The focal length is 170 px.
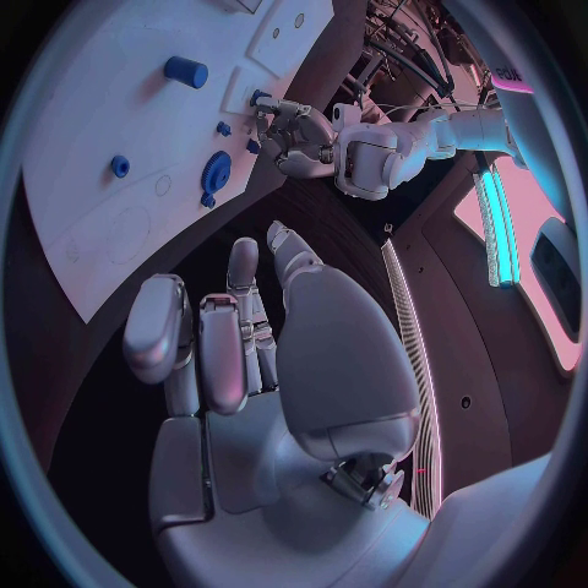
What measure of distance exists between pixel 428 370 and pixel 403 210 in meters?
2.198

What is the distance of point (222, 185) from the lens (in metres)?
0.241

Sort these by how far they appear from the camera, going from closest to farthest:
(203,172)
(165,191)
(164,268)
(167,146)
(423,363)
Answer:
(167,146), (165,191), (203,172), (164,268), (423,363)

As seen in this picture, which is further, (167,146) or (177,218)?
(177,218)

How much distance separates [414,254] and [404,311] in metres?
0.790

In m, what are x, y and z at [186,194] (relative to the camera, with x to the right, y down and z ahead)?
(-0.150, -0.117, 0.198)

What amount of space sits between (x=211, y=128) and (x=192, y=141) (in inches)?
1.24

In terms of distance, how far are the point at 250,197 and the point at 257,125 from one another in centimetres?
27.6

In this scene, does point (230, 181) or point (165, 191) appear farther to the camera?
point (230, 181)

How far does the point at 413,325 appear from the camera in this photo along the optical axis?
1520 millimetres

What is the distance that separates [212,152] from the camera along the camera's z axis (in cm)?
19.4

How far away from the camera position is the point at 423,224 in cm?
200.7

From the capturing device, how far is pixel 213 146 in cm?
18.7

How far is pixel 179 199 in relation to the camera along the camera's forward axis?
18.9cm

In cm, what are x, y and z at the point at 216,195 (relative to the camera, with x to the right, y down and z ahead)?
(-14.2, -15.3, 28.0)

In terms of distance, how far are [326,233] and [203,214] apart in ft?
4.939

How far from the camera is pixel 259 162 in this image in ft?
1.207

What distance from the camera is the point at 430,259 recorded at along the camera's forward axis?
5.455 ft

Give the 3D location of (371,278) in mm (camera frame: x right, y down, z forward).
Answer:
(1012, -152, 1882)

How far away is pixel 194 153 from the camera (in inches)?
6.39

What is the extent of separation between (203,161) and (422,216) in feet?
10.277

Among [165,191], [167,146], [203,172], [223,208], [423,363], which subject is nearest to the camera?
[167,146]
